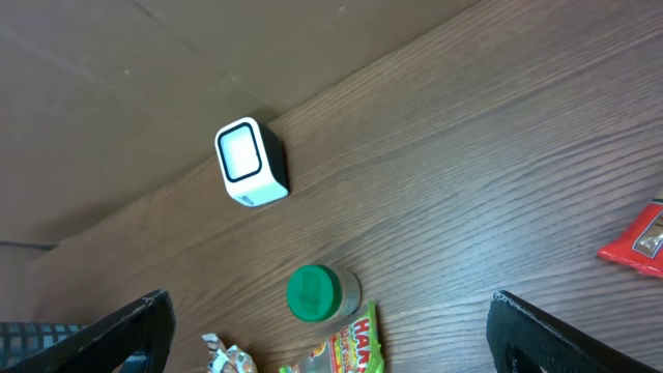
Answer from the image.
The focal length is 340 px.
In camera coordinates, the long red pasta packet at (634, 250) has a depth of 12.2 inches.
The left/right displacement of the long red pasta packet at (634, 250) relative to the tool tip is 11.2 inches right.
